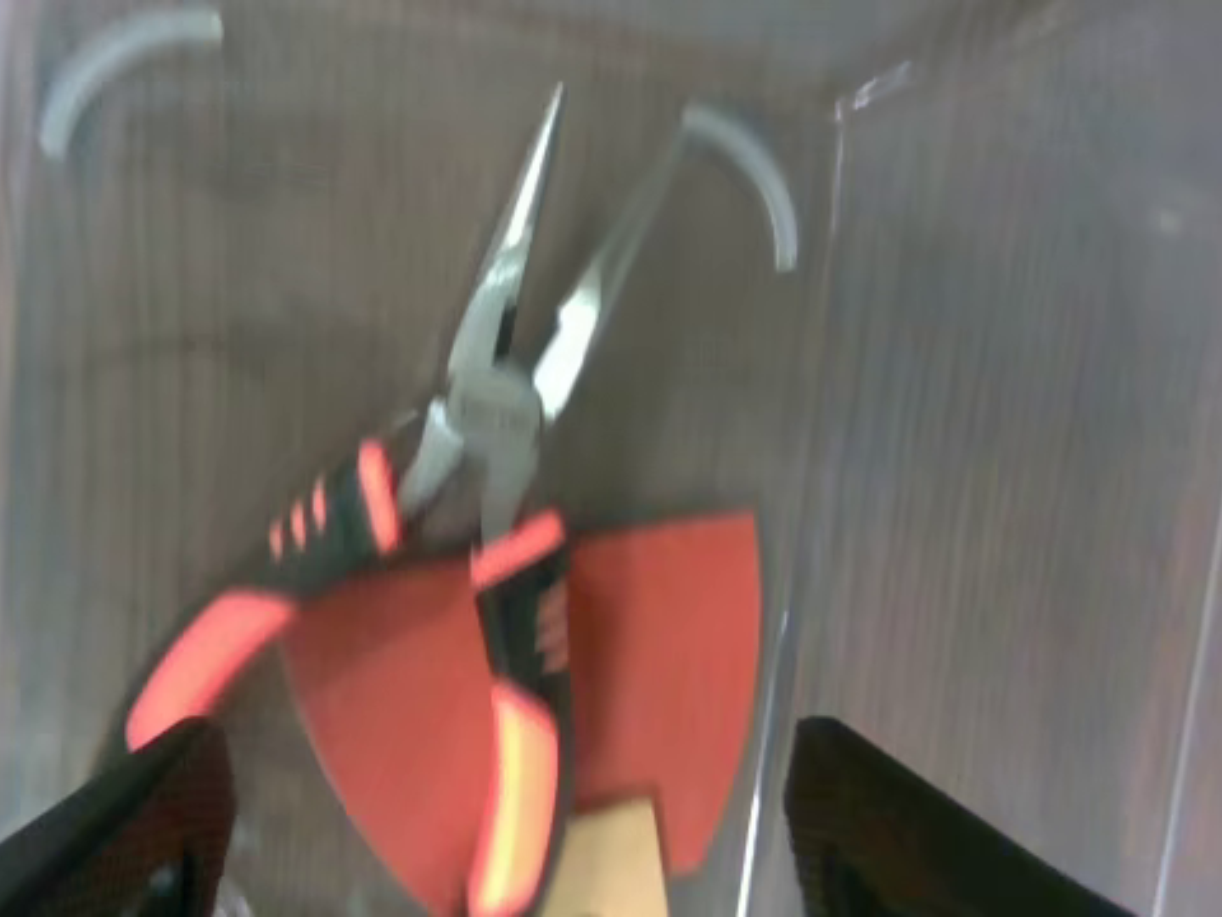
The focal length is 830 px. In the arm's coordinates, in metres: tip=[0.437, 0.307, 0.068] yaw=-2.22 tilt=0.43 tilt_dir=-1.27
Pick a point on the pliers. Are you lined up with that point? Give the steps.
Pliers: at (495, 408)
Spot straight below the gripper: (408, 600)
Gap right in the image ≈ 0.019 m
Gap up in the image ≈ 0.038 m
Image right, in the arm's axes = (cos(yaw), sin(yaw)) = (cos(-2.22), sin(-2.22)) = (-0.605, -0.797)
Image up, in the arm's axes = (-sin(yaw), cos(yaw)) = (0.797, -0.605)
Move = gap right * image right + gap up * image up = 0.019 * (-0.605, -0.797) + 0.038 * (0.797, -0.605) = (0.019, -0.038) m
Goal = tip + move = (0.437, 0.307) + (0.019, -0.038) = (0.456, 0.269) m
Distance to move = sqrt(0.019^2 + (-0.038)^2) = 0.042 m
Lined up (within 0.02 m)? 0.042 >= 0.02, so no
